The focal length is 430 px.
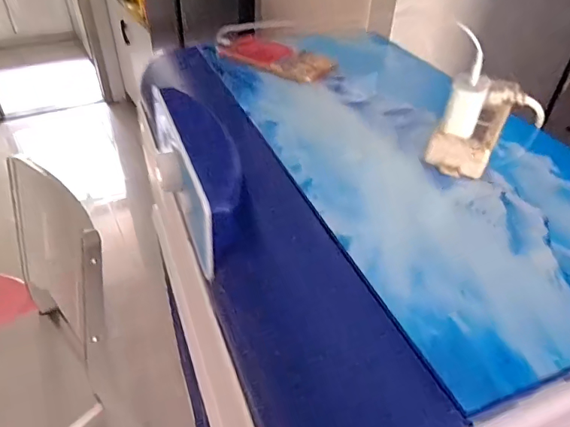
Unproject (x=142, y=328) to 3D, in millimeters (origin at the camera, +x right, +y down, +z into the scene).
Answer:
(-562, 452, 1693)

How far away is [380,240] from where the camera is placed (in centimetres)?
32.7

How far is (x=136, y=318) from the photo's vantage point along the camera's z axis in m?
1.768

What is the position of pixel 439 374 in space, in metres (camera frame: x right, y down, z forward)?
(0.086, 0.090, 0.239)

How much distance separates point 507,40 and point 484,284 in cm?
168.0

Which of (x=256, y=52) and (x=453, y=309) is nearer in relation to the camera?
(x=453, y=309)

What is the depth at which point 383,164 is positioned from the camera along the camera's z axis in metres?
0.410

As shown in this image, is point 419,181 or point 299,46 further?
point 299,46

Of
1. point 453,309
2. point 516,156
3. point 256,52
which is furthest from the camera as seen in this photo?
point 256,52

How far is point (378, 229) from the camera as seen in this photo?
33.7cm

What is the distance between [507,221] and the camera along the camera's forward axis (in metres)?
0.347

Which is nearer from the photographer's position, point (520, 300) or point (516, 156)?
point (520, 300)

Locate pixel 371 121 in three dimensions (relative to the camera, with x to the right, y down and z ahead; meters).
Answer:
(0.095, -0.101, 0.471)

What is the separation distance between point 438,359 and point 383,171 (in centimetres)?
19.7

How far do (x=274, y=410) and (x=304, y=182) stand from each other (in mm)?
190

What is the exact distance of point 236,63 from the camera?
22.66 inches

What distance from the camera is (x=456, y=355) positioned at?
0.828 feet

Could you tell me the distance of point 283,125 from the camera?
45.8cm

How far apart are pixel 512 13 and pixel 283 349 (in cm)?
174.2

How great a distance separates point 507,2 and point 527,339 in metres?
1.654

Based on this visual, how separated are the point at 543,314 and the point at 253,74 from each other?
422 millimetres

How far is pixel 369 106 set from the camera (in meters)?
0.497

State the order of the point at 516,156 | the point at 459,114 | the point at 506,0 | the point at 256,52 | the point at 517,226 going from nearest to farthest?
the point at 517,226, the point at 459,114, the point at 516,156, the point at 256,52, the point at 506,0
